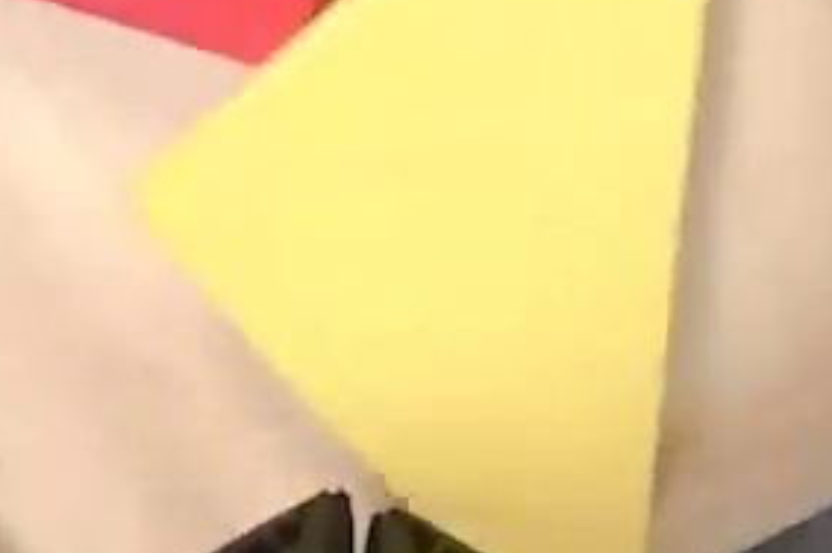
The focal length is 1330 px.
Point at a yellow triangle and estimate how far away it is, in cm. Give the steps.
Pixel: (427, 207)
Edge pixels: (219, 108), (684, 163)
Size in pixels = sqrt((684 - 219)^2 + (163 - 108)^2) = 468 px
Actual size: about 4.6 cm
Depth = focal length * actual size / size in pixels = 1330 * 4.6 / 468 = 13.1 cm
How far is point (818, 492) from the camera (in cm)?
14.7
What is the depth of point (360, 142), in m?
0.130
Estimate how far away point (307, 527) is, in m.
0.123
